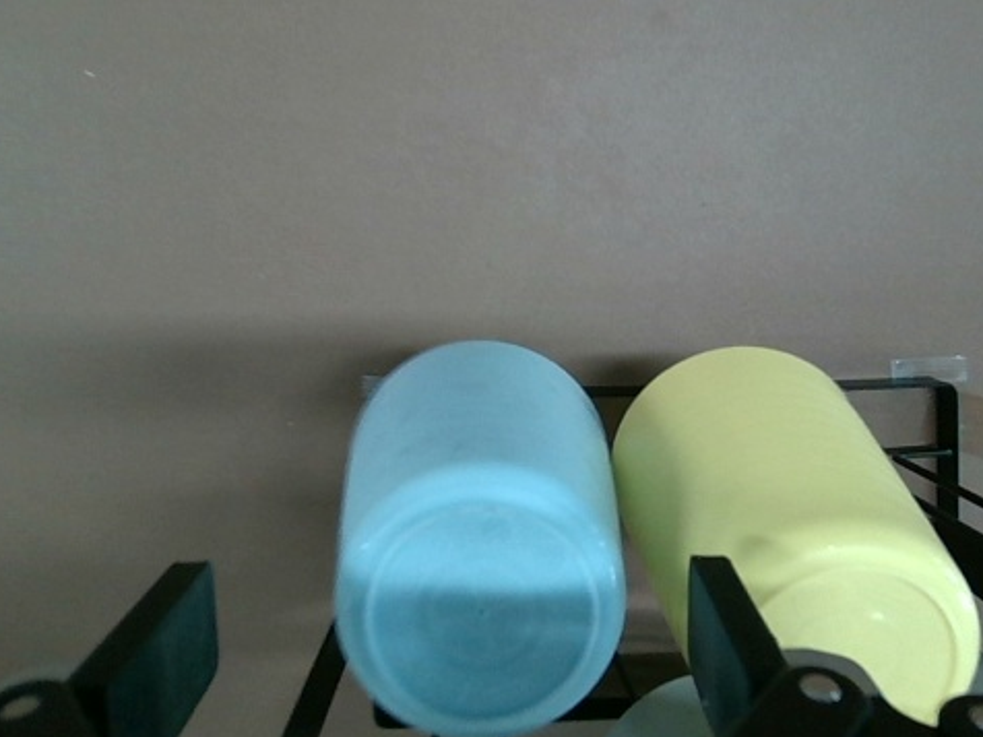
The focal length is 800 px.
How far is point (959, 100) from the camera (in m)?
0.318
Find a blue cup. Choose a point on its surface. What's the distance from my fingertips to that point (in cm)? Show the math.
Where the fingertips would meet: at (456, 573), depth ≈ 16.4 cm
Blue cup: at (480, 541), depth ≈ 16.1 cm
Ahead = object depth - fingertip depth = 16.1 - 16.4 = -0.3 cm
Right of the fingertips ≈ 0.5 cm
Down from the fingertips ≈ -0.8 cm
Distance = sqrt(ahead^2 + right^2 + down^2) = sqrt((-0.3)^2 + 0.5^2 + (-0.8)^2) = 1.0 cm
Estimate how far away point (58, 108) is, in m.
0.306
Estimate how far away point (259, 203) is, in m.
0.310
